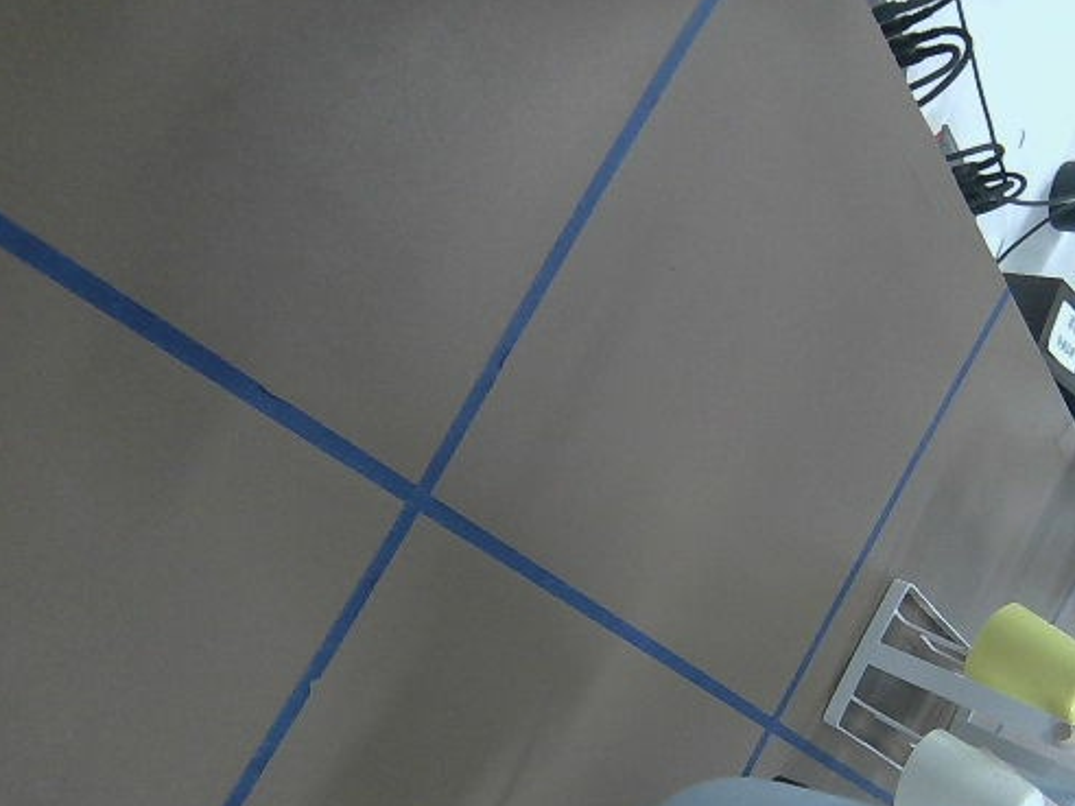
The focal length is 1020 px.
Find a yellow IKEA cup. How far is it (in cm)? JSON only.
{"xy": [1025, 658], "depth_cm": 74.7}
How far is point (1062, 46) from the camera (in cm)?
96.2
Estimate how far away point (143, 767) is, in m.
0.44
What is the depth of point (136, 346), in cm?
39.2
